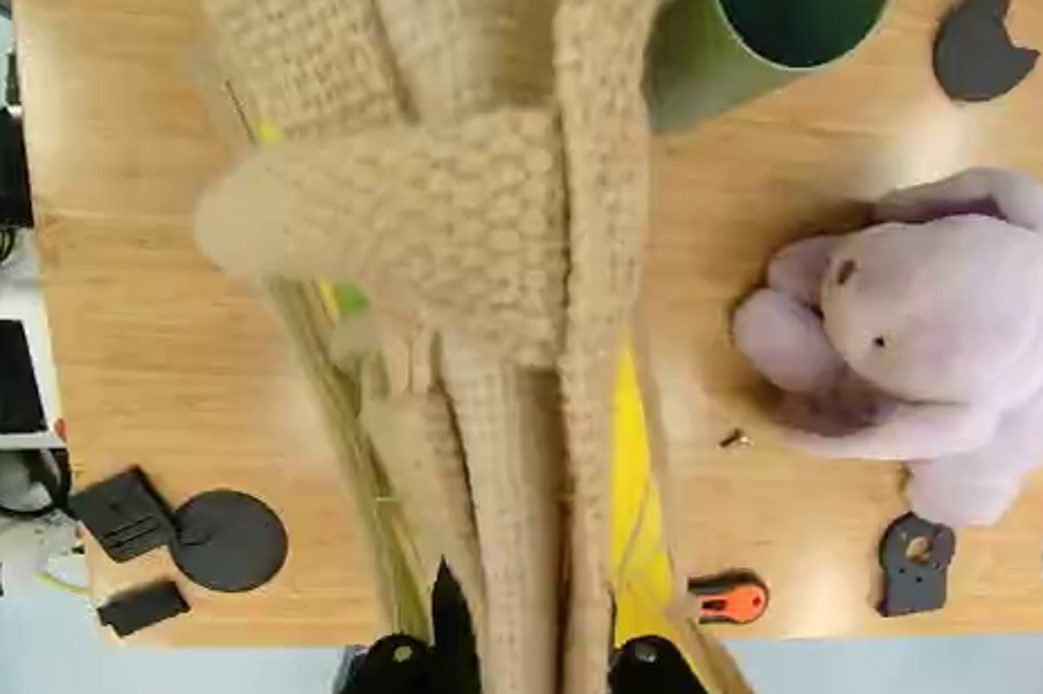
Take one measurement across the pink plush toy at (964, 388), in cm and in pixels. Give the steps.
Real span ≈ 25.8 cm
Edge pixels: (878, 203), (1015, 497)
Span in pixels = sqrt((1015 - 878)^2 + (497 - 203)^2) = 324 px
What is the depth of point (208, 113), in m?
0.36
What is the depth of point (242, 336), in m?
0.40
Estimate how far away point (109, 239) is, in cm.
37.2
